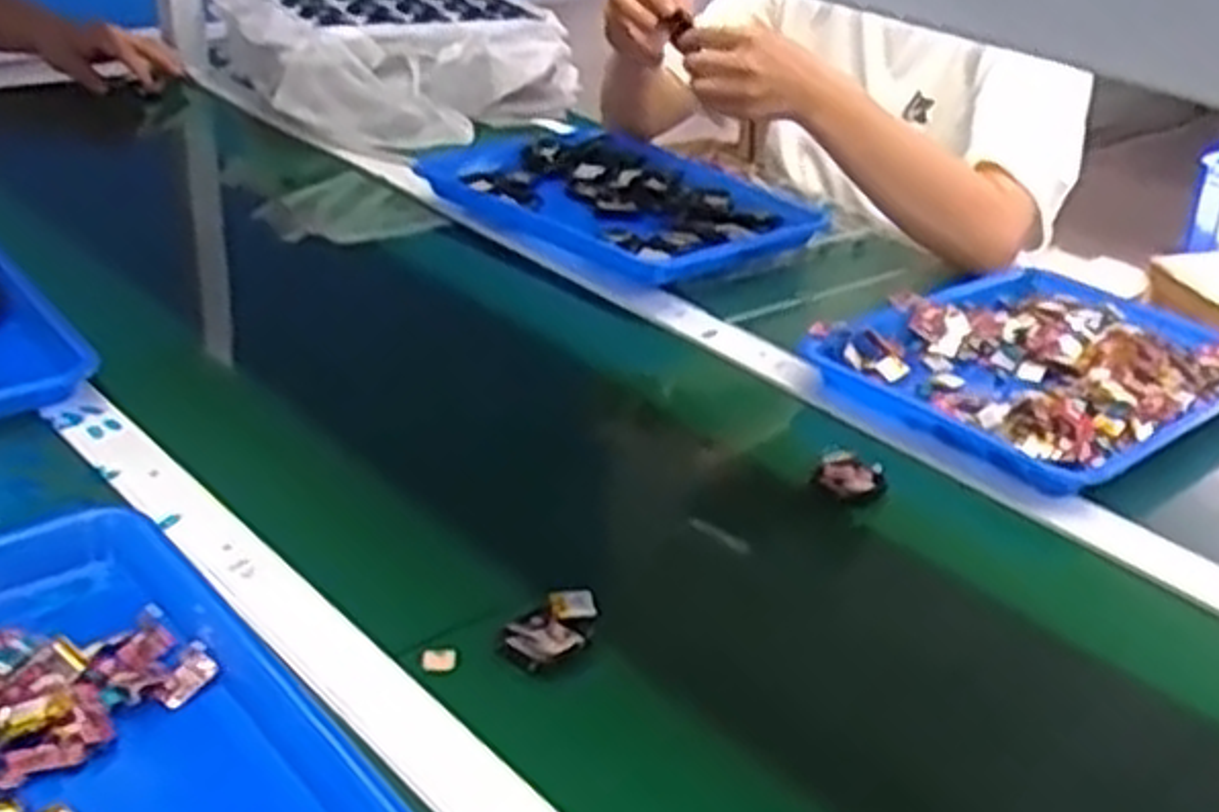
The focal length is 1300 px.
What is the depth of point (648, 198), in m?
1.187
